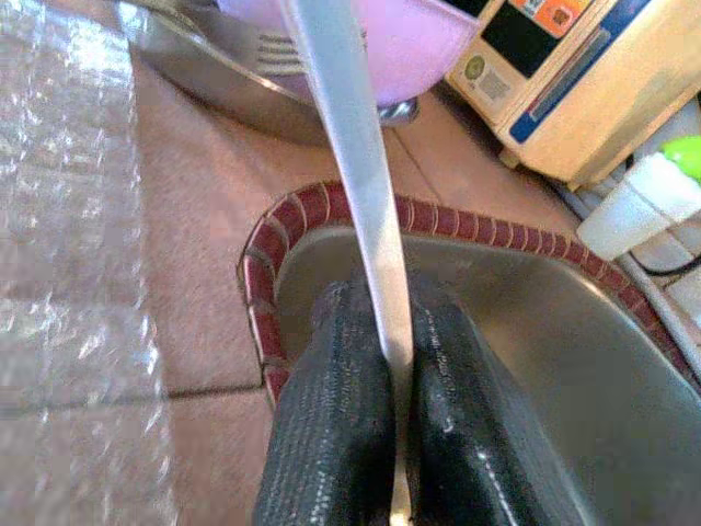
Can you tell how far the point at (677, 494) is from the camera? Report lengths in cm. Return JSON.
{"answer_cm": 29.2}

How far does the thin metal utensil handle located at (344, 164) lie from the point of view of this shot? Report lengths in cm. Return JSON.
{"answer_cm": 5.9}

what depth is the point at (413, 320) at
Report lengths in cm. Return JSON.
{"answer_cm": 7.0}

If you measured from the camera, how much farther would the point at (506, 311) be than the point at (217, 135)? Report lengths in cm. Return JSON.
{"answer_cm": 16.5}

what's the gap in depth from the point at (241, 328) to the forks located at (274, 48)
Report lengths in cm. Return JSON.
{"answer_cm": 5.2}

